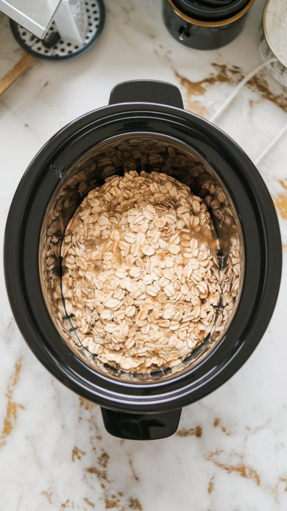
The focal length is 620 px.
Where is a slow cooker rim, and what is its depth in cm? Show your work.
Location: (53, 368)
Endpoints: (94, 110), (150, 409)
Size in pixels = √((150 − 94)² + (409 − 110)²) = 304 px
Physical size ≈ 31.1 cm
Distance = focal length × physical size ÷ size in pixels = 620 × 31.1 ÷ 304 = 63.4 cm
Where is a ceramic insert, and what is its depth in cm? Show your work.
Location: (219, 254)
Endpoints: (141, 135), (148, 381)
Size in pixels = √((148 − 141)² + (381 − 135)²) = 246 px
Physical size ≈ 27.7 cm
Distance = focal length × physical size ÷ size in pixels = 620 × 27.7 ÷ 246 = 69.8 cm
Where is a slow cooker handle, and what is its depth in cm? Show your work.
Location: (140, 424)
Endpoints: (104, 423), (177, 425)
Size in pixels = √((177 − 104)² + (425 − 423)²) = 73 px
Physical size ≈ 7.8 cm
Distance = focal length × physical size ÷ size in pixels = 620 × 7.8 ÷ 73 = 66.2 cm
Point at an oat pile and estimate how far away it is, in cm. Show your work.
Location: (141, 272)
Endpoints: (141, 172), (142, 371)
Size in pixels = √((142 − 141)² + (371 − 172)²) = 199 px
Physical size ≈ 23.0 cm
Distance = focal length × physical size ÷ size in pixels = 620 × 23.0 ÷ 199 = 71.7 cm
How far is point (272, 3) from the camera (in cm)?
79.6
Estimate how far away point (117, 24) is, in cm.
83.9
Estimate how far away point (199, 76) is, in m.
0.835
